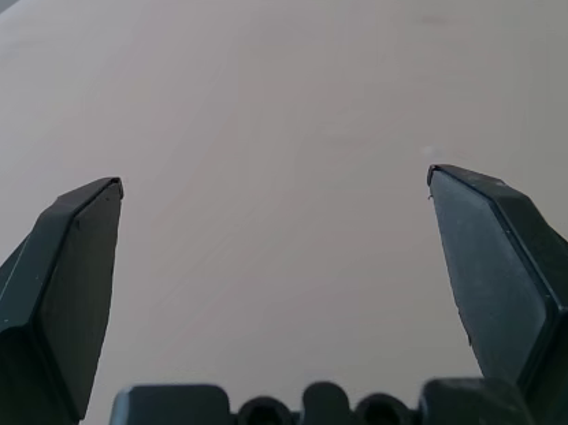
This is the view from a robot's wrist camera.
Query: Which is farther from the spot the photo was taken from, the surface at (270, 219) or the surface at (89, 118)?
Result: surface at (89, 118)
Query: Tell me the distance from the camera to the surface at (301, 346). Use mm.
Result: 159
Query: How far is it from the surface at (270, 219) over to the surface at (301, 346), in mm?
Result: 54
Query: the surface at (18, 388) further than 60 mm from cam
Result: yep
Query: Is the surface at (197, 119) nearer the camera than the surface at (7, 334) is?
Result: nope
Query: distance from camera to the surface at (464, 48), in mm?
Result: 280
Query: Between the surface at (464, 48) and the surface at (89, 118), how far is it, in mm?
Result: 194
